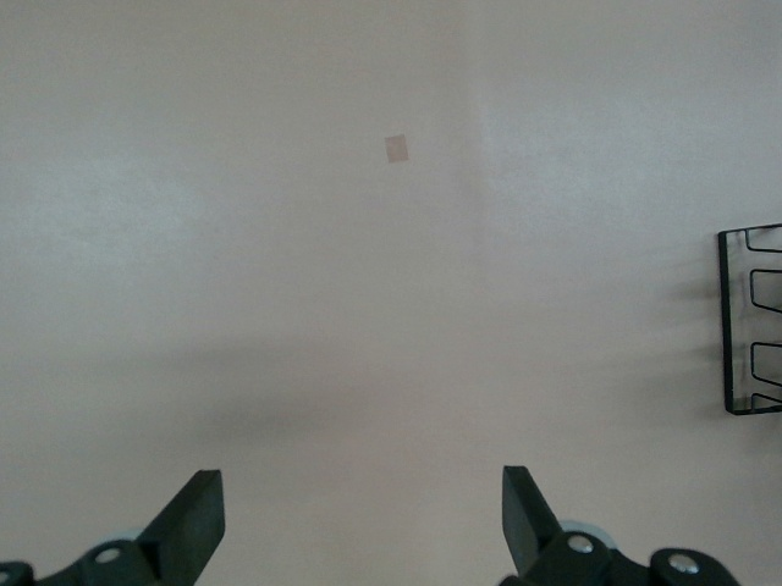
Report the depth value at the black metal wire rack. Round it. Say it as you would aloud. fifty-six centimetres
